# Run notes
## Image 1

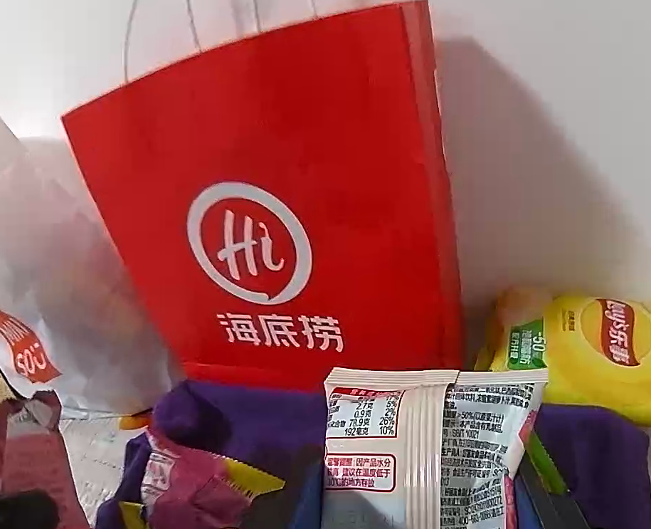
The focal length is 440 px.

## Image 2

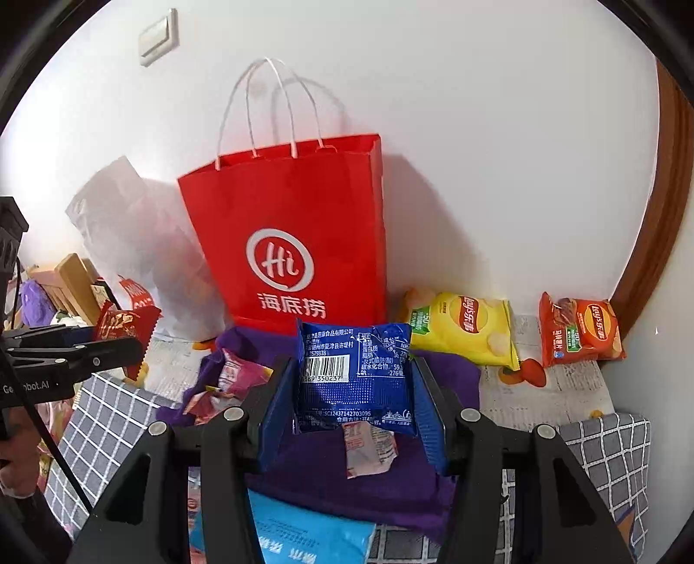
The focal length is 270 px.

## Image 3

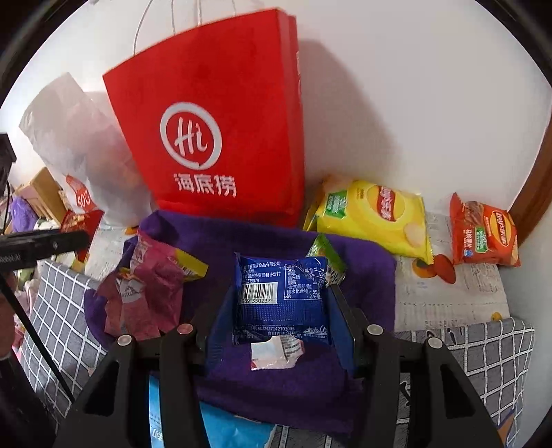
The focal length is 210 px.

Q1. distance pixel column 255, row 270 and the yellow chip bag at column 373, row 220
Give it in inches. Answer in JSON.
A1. {"estimate_in": 8}

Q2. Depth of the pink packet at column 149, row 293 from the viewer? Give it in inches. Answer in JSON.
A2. {"estimate_in": 7}

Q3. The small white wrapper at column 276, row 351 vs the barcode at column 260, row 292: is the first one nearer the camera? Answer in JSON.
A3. {"estimate": false}

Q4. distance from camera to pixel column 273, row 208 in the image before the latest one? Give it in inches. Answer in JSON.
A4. {"estimate_in": 10}

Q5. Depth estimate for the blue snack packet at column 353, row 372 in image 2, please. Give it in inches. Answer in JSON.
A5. {"estimate_in": 4}

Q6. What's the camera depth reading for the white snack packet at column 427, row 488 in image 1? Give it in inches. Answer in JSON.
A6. {"estimate_in": 4}

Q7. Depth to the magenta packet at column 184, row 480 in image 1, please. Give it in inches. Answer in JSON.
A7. {"estimate_in": 9}

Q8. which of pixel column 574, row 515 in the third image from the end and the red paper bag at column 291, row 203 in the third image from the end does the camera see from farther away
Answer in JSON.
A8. {"estimate": "red paper bag at column 291, row 203 in the third image from the end"}

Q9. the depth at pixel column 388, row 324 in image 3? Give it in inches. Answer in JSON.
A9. {"estimate_in": 7}

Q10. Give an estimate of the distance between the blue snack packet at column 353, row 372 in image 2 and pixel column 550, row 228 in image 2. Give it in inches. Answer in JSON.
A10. {"estimate_in": 14}

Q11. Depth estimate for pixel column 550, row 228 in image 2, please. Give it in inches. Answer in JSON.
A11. {"estimate_in": 12}

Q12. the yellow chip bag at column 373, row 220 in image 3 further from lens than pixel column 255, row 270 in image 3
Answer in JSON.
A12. {"estimate": true}

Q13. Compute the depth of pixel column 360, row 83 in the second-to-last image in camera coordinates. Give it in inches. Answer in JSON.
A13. {"estimate_in": 9}

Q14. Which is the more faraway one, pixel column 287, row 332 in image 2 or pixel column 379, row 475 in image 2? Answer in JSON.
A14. {"estimate": "pixel column 287, row 332 in image 2"}

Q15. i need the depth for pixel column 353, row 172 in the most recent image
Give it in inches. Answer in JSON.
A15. {"estimate_in": 12}

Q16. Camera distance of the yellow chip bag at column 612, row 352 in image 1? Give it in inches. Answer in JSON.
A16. {"estimate_in": 10}

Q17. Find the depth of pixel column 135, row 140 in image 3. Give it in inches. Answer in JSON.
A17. {"estimate_in": 8}

